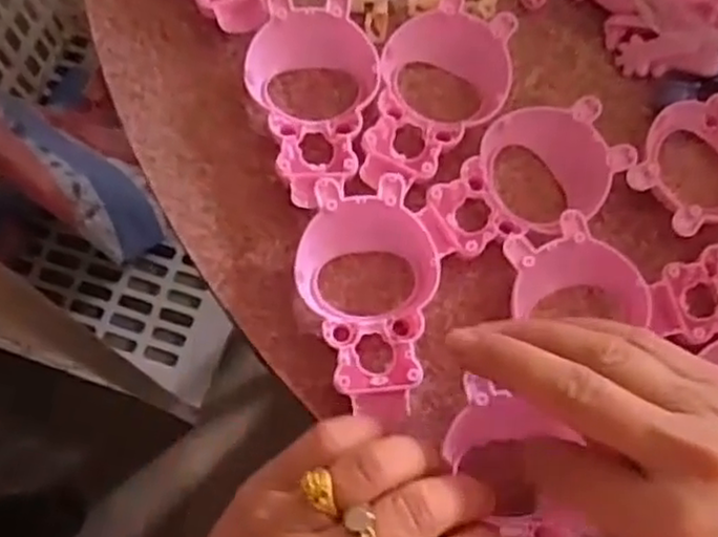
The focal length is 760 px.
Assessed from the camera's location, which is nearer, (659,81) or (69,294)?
(659,81)

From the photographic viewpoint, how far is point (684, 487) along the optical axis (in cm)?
22.5

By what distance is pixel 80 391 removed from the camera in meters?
0.995

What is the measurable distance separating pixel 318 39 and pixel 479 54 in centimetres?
7.8

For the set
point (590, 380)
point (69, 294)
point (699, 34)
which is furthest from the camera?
point (69, 294)

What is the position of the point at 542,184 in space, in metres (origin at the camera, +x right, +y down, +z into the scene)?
(0.089, -0.041, 0.366)

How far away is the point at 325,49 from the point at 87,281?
0.846 meters

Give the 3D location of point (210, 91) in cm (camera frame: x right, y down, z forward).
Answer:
(-7.3, -8.7, 37.6)

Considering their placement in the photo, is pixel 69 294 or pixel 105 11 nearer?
pixel 105 11

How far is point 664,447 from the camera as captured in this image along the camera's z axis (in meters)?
0.227

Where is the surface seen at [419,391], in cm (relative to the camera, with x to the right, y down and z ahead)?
(2.7, 5.5, 33.4)

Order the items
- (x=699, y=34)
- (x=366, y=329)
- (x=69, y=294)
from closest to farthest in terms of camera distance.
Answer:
(x=366, y=329) → (x=699, y=34) → (x=69, y=294)

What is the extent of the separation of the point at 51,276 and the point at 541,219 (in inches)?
36.75

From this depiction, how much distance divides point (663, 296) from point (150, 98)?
0.259m

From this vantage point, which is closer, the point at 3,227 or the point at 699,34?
the point at 699,34

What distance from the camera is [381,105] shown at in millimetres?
354

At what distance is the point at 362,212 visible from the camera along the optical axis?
336mm

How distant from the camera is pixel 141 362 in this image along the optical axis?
1069 millimetres

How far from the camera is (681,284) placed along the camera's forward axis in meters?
0.342

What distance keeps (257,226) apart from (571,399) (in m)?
0.173

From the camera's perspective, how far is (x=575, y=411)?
0.241 metres

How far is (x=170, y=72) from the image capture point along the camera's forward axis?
0.378m

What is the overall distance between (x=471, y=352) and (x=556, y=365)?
1.21 inches
